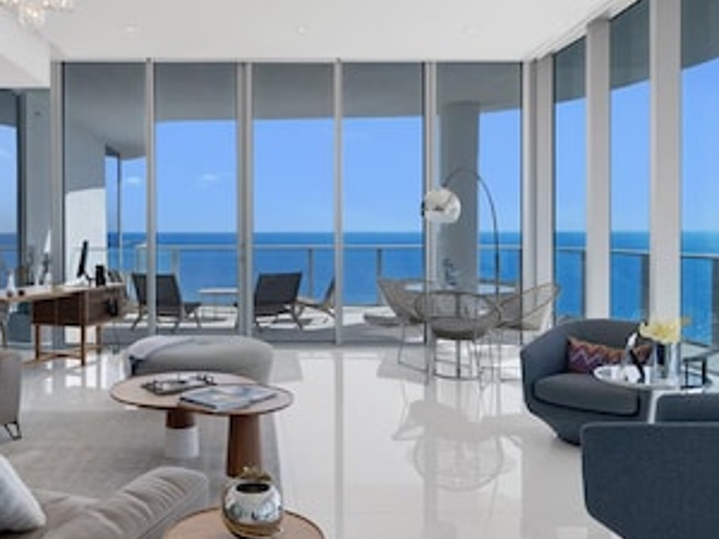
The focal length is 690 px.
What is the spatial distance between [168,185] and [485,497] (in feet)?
16.3

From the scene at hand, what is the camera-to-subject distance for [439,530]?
3.18m

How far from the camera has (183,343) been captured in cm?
492

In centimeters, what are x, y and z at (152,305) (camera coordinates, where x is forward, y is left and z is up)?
(728, 230, -39)

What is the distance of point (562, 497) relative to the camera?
3.67 meters

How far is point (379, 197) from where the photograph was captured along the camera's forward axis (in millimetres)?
7812

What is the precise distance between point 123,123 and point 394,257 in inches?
133

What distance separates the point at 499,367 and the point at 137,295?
380cm

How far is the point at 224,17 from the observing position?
18.5 feet

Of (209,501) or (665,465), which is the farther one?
(209,501)

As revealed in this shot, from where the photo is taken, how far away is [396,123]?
7751 mm

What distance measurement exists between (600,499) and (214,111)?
5.71m

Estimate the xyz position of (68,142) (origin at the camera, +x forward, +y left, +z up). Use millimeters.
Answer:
(6951, 3151, 1373)

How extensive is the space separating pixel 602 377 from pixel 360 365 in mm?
3059

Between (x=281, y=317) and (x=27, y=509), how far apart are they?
19.2ft

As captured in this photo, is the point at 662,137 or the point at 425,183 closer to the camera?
the point at 662,137

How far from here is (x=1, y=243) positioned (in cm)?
688

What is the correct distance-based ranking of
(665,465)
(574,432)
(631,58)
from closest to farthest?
(665,465), (574,432), (631,58)

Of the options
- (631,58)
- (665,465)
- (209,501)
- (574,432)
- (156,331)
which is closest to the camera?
(665,465)

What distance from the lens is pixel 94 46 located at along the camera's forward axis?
636 centimetres

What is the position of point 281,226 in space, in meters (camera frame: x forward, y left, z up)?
(7.62, 0.91, 0.49)

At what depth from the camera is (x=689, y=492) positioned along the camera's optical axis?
2722 mm

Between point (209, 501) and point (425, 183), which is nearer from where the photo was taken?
point (209, 501)
